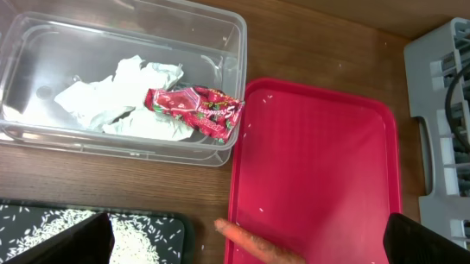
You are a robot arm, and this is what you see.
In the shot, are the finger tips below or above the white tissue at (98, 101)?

below

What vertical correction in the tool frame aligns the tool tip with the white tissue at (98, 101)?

down by 5.5 centimeters

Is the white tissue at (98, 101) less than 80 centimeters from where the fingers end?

yes

